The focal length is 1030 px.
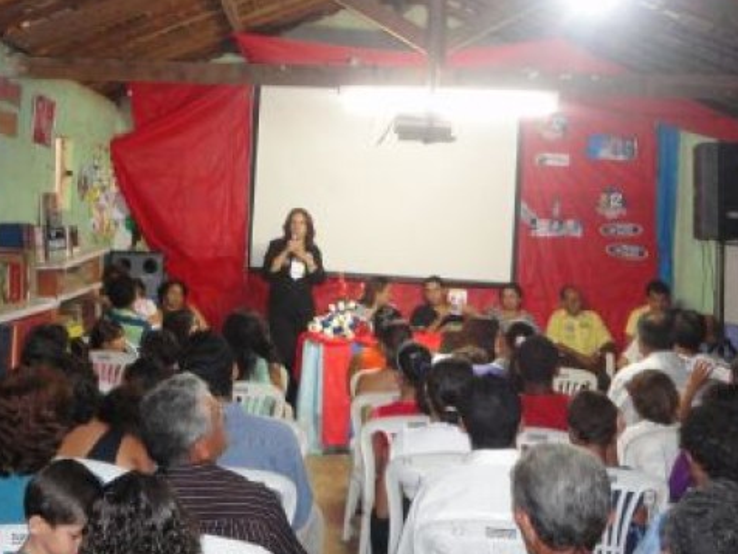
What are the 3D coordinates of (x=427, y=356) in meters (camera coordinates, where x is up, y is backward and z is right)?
(-0.36, -4.88, 0.26)

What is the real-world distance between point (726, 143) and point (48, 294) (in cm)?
570

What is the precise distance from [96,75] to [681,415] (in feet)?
14.9

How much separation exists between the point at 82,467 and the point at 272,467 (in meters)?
1.31

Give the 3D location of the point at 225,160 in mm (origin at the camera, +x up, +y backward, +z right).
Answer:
(1034, -9029, -1276)

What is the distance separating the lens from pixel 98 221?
32.5 ft

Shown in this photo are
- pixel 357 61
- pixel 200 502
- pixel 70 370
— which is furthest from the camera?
pixel 357 61

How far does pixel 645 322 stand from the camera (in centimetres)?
579

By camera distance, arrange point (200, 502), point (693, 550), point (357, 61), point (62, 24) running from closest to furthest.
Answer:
1. point (693, 550)
2. point (200, 502)
3. point (62, 24)
4. point (357, 61)

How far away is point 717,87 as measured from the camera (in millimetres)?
7726

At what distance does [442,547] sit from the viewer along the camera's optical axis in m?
2.83

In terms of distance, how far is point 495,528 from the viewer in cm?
285

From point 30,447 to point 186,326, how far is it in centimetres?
304

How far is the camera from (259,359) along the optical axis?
17.5 ft

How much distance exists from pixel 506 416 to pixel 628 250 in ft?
23.0

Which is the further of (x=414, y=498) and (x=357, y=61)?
(x=357, y=61)

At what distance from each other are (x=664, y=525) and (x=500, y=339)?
14.6 ft

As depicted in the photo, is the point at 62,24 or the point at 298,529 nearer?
the point at 298,529

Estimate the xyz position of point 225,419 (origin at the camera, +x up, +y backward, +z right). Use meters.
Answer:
(-0.48, -3.50, -0.49)

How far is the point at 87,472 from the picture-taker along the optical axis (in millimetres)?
2262

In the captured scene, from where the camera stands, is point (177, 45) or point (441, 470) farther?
point (177, 45)

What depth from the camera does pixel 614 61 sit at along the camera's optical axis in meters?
10.2

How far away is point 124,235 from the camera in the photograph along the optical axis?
35.9ft
